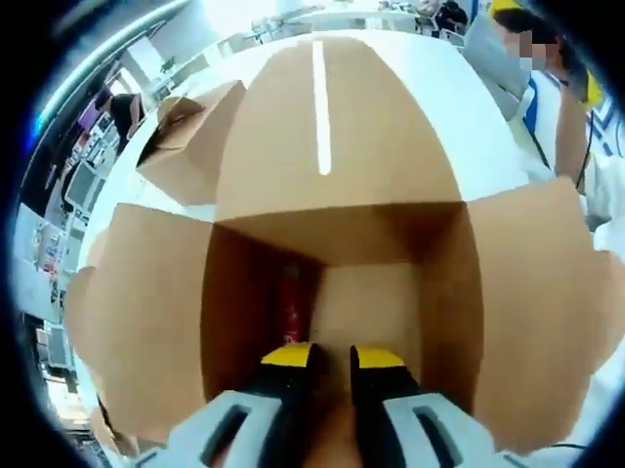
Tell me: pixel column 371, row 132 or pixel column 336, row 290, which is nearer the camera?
pixel column 371, row 132
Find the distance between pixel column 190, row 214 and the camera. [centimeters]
18.9 cm
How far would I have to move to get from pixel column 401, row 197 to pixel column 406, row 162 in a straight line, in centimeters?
1.4 cm
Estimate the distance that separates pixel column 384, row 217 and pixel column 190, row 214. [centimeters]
21.1 cm
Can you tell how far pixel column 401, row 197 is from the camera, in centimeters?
6.1 cm
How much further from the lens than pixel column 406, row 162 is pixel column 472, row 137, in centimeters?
9.6 cm
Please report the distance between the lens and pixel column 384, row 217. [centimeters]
7.0 cm
